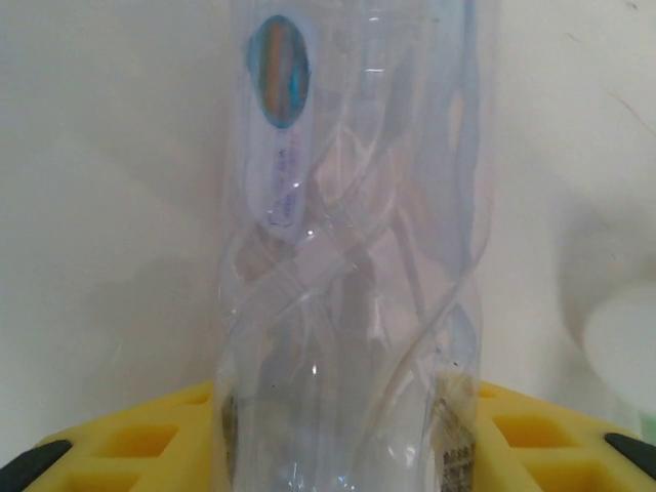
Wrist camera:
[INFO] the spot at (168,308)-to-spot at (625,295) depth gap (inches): 2.6
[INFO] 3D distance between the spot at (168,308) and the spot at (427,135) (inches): 3.9
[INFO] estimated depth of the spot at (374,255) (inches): 4.9
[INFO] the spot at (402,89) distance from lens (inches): 5.4
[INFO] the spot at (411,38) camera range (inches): 5.6
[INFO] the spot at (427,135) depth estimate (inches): 5.5
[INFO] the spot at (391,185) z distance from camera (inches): 5.2
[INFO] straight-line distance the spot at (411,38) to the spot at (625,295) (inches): 5.4
